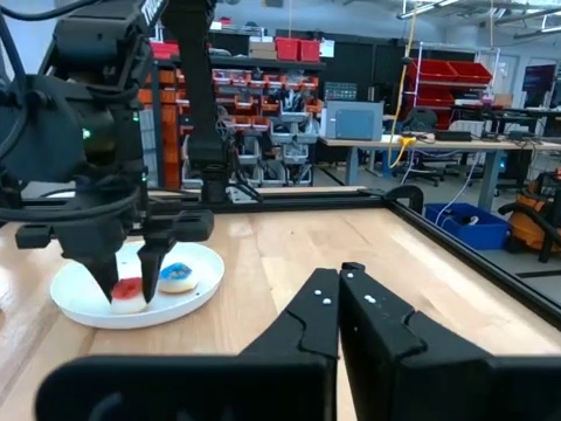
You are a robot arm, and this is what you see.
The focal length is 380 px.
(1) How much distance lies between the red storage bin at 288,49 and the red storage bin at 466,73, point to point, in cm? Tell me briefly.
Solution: About 158.4 cm apart.
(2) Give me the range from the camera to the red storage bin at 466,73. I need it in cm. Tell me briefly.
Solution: Maybe 307.8 cm.
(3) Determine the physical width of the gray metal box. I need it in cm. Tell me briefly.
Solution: About 22.1 cm, judging by the image.
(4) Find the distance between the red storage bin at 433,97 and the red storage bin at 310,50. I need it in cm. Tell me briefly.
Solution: roughly 120.9 cm
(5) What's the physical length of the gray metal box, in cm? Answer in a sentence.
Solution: It comes to about 32.7 cm.
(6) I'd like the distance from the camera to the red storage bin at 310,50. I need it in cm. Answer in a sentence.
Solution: I'd estimate 244.9 cm.
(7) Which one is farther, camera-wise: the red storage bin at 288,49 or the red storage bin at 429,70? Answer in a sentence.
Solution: That's the red storage bin at 429,70.
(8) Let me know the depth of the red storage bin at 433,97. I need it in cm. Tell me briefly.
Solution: Looks like 308.6 cm.
